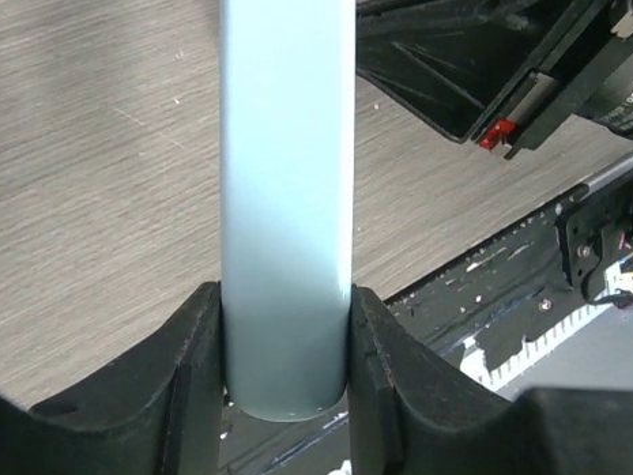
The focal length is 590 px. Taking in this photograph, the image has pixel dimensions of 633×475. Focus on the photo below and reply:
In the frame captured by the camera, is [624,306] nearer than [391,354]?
No

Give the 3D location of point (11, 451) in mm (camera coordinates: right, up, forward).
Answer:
(-23, -16, 43)

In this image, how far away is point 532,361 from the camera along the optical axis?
507 millimetres

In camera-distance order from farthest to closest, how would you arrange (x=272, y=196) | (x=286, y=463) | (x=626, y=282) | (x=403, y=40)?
(x=626, y=282) → (x=286, y=463) → (x=403, y=40) → (x=272, y=196)

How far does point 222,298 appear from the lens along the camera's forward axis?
0.12 m

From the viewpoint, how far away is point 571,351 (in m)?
0.54

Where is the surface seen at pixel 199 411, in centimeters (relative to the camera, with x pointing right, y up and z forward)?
(-2.1, -3.1, 10.5)

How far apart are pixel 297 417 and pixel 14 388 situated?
22.7 cm

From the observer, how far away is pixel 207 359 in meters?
0.11

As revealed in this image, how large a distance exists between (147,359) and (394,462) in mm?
40

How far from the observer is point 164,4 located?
285mm

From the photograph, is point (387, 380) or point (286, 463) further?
point (286, 463)

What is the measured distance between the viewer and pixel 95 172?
0.29m

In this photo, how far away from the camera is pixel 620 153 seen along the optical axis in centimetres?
50.6

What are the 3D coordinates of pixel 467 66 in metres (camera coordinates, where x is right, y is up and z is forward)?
(0.063, 0.072, 0.248)

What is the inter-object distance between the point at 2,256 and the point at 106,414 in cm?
24.3

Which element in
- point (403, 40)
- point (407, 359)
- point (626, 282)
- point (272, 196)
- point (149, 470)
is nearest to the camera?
point (149, 470)

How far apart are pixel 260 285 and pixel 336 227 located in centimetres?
2.0

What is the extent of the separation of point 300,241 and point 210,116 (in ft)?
0.69

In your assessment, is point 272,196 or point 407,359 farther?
point 272,196

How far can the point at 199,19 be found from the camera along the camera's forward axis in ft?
0.97

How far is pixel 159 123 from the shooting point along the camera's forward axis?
29.8cm

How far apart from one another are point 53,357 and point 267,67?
0.24m
